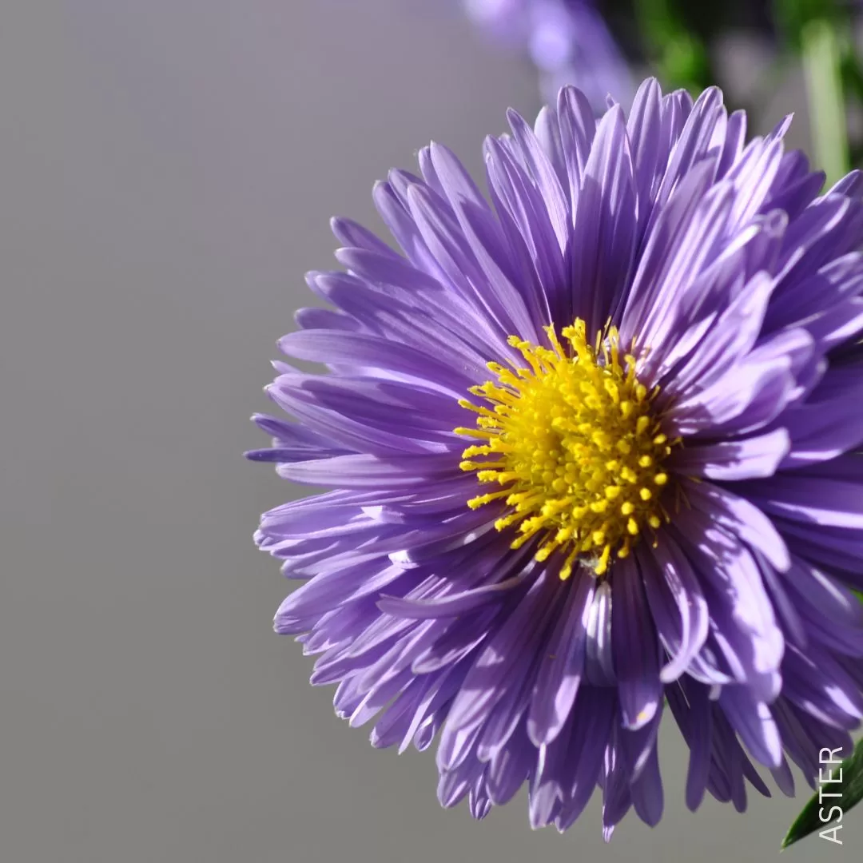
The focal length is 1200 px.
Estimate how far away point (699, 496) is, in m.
0.06
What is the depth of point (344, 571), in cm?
5.9
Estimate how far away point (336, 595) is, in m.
0.06
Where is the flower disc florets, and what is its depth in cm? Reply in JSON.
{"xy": [570, 448], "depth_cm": 6.0}
